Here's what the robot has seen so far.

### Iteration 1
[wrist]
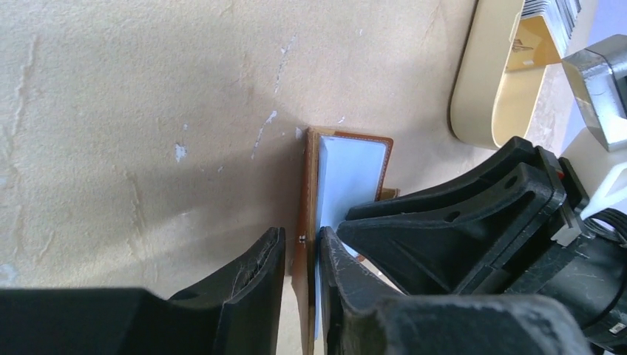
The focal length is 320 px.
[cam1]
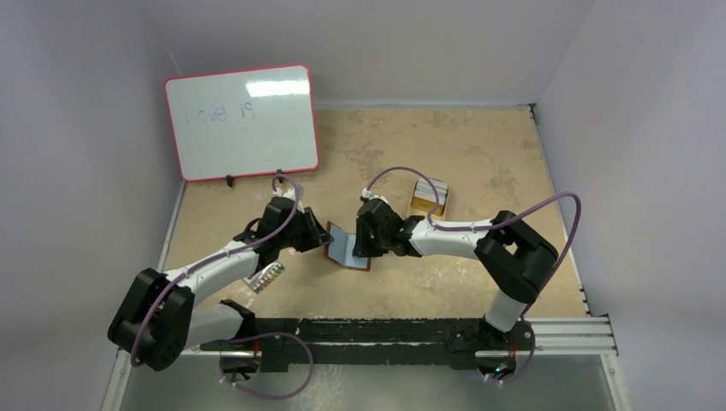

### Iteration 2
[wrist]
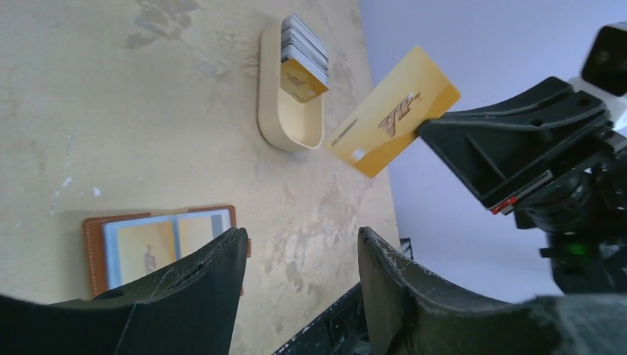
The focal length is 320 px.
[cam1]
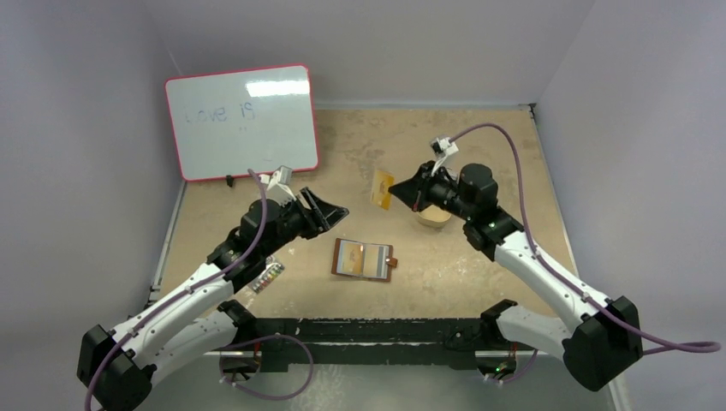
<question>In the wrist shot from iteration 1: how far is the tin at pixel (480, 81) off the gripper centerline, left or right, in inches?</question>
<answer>Right 5.8 in</answer>
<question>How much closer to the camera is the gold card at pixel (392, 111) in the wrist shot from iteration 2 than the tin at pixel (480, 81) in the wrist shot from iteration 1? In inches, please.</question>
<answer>2.6 in</answer>
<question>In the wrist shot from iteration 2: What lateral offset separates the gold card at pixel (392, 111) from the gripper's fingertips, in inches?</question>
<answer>Right 2.2 in</answer>
